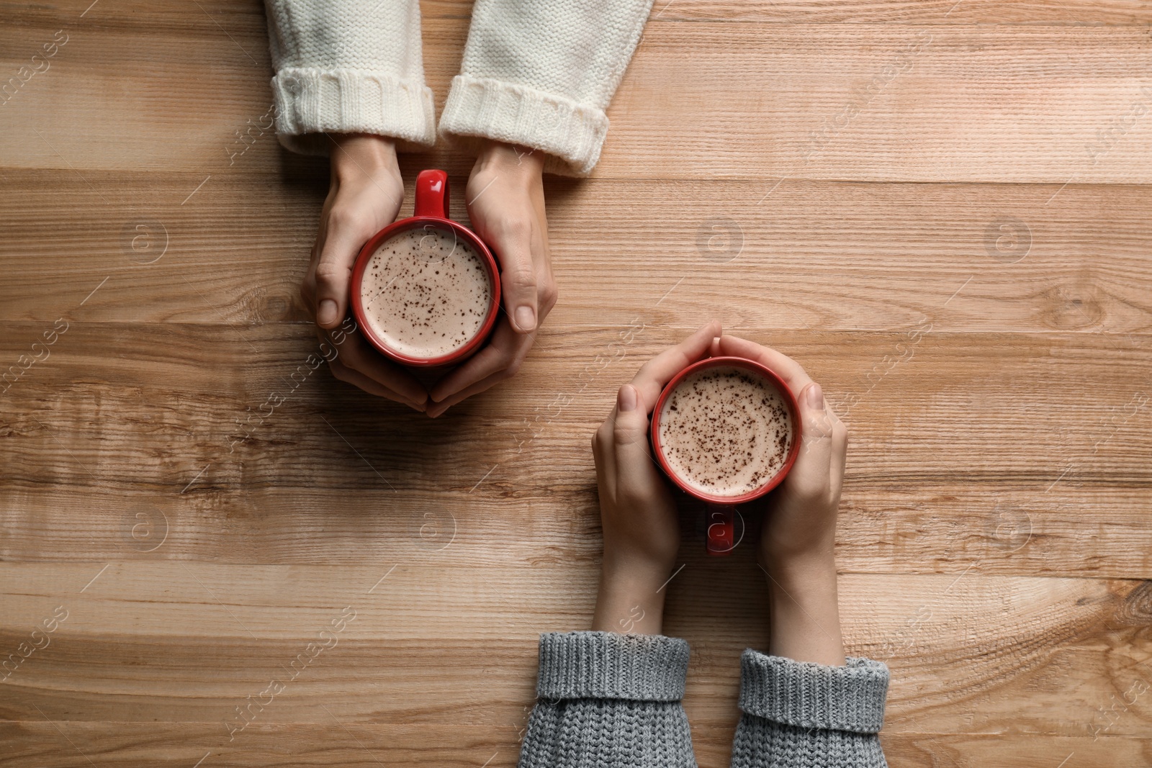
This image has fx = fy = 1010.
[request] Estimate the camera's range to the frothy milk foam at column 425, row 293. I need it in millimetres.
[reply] 576
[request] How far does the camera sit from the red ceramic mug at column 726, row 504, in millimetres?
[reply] 559
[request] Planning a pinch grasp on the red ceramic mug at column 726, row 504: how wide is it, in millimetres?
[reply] 80
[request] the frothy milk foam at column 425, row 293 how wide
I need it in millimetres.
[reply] 74
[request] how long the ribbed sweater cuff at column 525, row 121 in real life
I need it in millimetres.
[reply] 102
